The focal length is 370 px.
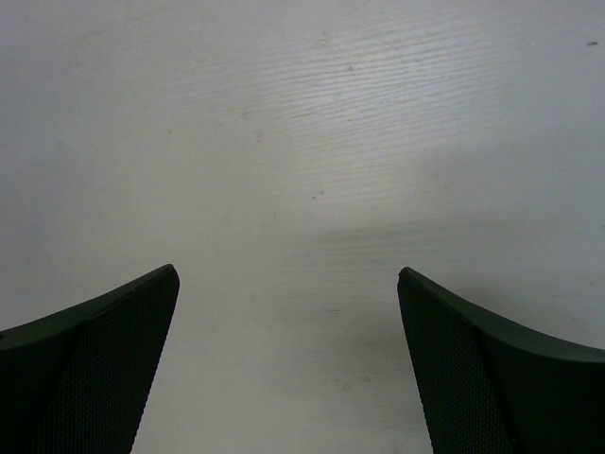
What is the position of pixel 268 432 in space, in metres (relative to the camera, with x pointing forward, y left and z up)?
(0.286, 0.026, -0.156)

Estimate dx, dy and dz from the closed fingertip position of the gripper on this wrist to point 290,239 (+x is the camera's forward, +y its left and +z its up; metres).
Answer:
(0.109, 0.002, 0.012)

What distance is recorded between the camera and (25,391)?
7.0cm

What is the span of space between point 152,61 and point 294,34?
4.50 inches

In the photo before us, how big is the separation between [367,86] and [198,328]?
0.715 ft

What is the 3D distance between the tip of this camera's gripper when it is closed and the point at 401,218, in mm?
110

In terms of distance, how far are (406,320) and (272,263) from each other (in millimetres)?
141

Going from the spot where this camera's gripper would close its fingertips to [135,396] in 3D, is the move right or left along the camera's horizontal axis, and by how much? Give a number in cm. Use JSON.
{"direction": "left", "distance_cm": 4.6}

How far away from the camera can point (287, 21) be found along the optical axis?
0.785ft

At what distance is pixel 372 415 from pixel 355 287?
92mm

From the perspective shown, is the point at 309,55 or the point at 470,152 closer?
the point at 470,152

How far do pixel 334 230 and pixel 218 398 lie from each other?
0.170 m

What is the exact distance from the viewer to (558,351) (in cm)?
6.9

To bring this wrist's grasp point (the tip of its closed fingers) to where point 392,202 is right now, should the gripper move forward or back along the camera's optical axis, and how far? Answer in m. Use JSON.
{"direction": "forward", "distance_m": 0.083}

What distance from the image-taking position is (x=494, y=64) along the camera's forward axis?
0.670 ft

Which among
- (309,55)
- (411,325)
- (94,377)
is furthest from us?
(309,55)

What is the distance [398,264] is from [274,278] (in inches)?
3.45

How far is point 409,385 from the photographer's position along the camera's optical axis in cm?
24.4

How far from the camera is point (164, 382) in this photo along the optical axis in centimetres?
31.5

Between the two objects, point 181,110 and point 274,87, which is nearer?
point 274,87

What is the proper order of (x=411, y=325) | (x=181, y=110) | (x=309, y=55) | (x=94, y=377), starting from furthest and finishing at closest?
1. (x=181, y=110)
2. (x=309, y=55)
3. (x=411, y=325)
4. (x=94, y=377)

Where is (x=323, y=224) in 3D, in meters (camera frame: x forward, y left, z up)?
(0.249, -0.014, 0.005)

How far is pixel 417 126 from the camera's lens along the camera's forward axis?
221 mm

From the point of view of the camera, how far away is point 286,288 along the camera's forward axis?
0.868 ft

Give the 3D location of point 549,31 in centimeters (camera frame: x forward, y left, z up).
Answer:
(19.4, -13.1, 10.7)

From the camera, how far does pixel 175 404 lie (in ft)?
1.031

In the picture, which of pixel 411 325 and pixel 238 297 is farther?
pixel 238 297
